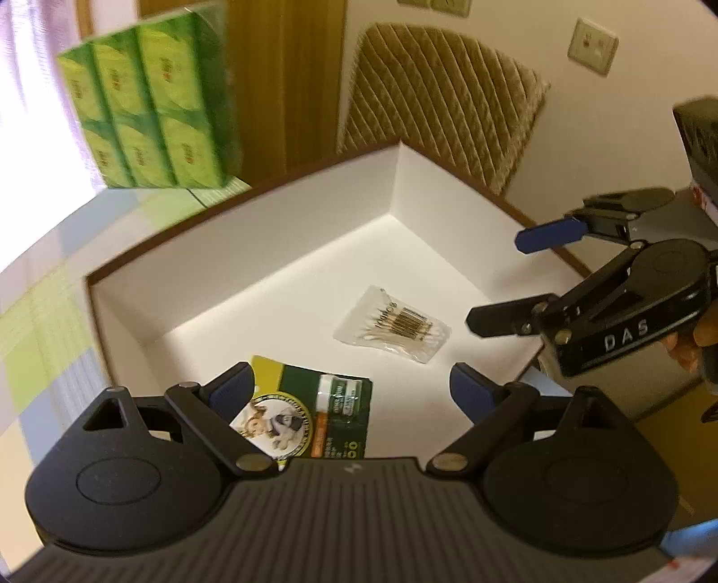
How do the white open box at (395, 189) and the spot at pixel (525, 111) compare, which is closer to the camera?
The white open box at (395, 189).

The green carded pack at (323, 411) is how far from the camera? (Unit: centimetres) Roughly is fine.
About 27 centimetres.

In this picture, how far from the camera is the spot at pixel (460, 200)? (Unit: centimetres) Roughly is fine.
About 33 centimetres.

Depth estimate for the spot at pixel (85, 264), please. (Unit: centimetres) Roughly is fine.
About 35 centimetres.

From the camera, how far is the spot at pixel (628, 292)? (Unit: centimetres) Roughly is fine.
About 9 centimetres.

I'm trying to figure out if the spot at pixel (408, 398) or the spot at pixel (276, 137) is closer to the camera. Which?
The spot at pixel (408, 398).

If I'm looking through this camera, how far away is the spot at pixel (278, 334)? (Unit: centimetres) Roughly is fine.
About 32 centimetres.

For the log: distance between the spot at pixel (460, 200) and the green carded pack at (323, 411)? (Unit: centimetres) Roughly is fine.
About 24 centimetres.

